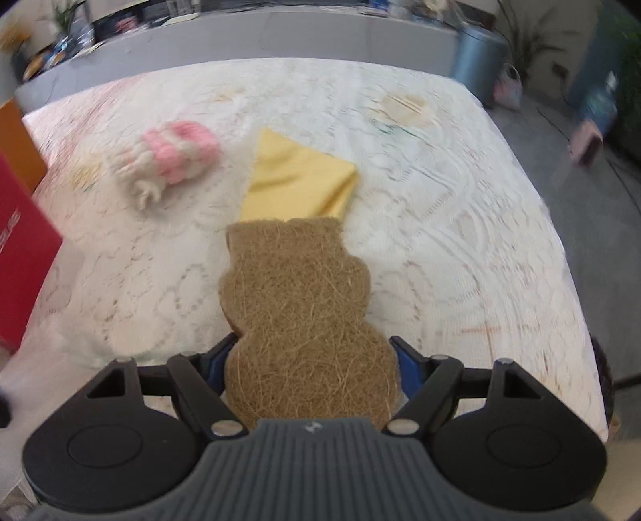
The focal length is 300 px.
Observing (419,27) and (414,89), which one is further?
(419,27)

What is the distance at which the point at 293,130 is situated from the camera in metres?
0.247

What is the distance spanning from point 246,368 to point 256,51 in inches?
63.38

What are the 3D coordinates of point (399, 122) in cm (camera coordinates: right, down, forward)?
(8.1, -14.5, 26.4)

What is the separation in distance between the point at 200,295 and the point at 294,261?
8.0 cm

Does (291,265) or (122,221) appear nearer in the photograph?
(291,265)

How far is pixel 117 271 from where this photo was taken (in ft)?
0.559

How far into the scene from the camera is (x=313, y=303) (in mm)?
102

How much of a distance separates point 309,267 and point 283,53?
1.552m

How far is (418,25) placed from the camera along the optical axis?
101.1cm

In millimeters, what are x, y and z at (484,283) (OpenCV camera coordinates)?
(109, 10, 173)

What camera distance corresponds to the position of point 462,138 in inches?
10.23

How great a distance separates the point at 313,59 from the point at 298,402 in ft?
1.406

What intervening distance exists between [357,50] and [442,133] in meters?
1.310

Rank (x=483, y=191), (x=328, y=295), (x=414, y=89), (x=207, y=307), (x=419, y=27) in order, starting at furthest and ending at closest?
(x=419, y=27) > (x=414, y=89) > (x=483, y=191) > (x=207, y=307) > (x=328, y=295)

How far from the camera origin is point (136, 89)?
0.322m

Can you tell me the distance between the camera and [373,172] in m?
0.221

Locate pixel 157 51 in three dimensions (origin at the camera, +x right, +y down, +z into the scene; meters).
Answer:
(-0.878, -1.184, 1.132)

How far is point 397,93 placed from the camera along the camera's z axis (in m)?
0.299

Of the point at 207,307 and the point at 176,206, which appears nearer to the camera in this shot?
the point at 207,307

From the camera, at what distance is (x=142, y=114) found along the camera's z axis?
278 mm

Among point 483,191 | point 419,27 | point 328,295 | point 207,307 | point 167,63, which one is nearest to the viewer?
point 328,295

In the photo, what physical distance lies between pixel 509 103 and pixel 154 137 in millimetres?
1641
